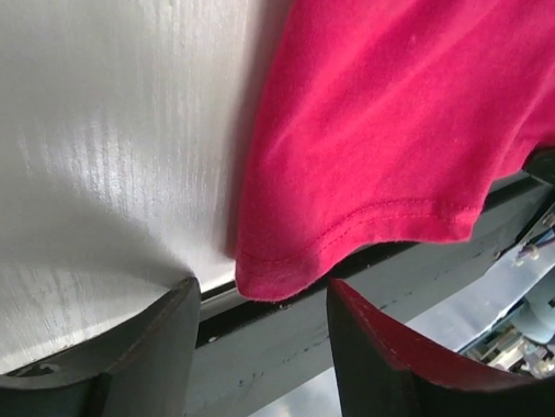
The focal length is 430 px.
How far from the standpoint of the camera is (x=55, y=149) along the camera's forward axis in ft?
0.276

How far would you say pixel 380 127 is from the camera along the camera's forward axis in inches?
5.27

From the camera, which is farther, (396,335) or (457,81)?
(457,81)

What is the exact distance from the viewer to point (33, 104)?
76mm

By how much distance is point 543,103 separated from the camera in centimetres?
19.4

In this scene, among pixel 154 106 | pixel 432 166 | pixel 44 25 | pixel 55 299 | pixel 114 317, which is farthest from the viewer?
pixel 432 166

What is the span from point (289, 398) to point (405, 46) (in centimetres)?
27.7

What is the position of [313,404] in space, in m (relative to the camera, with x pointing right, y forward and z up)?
(0.032, 0.388, -0.180)

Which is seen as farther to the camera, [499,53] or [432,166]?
[432,166]

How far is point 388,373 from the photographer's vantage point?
0.224 feet

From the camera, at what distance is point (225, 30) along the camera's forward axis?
88 millimetres

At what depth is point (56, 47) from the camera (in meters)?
0.072

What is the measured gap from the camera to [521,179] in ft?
0.984

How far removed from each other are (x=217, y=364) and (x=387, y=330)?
0.125 meters

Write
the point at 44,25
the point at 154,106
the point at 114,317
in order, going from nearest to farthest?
the point at 44,25
the point at 154,106
the point at 114,317

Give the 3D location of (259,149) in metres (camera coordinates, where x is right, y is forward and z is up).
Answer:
(-0.005, 0.109, 0.014)

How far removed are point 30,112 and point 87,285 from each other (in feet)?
0.183

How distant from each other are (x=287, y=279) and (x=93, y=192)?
0.072 m

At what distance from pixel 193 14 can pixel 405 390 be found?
74 mm

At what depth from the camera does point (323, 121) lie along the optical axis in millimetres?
115

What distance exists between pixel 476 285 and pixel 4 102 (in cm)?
43.3

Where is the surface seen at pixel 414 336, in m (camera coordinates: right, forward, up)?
(0.028, 0.089, -0.026)
